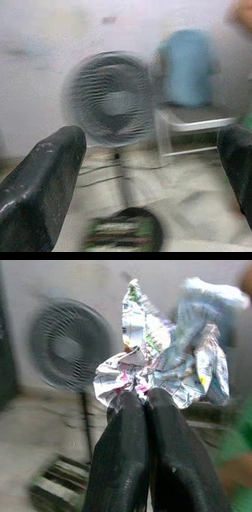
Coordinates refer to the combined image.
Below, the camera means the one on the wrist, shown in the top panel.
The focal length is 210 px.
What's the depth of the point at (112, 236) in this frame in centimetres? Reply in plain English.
Looks like 83.0 cm.
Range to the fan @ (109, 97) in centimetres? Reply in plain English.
About 56.4 cm from the camera.
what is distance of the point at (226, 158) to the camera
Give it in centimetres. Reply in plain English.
The depth is 8.9 cm.
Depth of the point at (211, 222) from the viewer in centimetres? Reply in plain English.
That's 94.6 cm.
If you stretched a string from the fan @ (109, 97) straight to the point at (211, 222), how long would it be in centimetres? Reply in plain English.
approx 77.3 cm
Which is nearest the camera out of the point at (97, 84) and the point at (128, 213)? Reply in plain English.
The point at (97, 84), by the look of it.
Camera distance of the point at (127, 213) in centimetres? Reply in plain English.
99.9 cm.
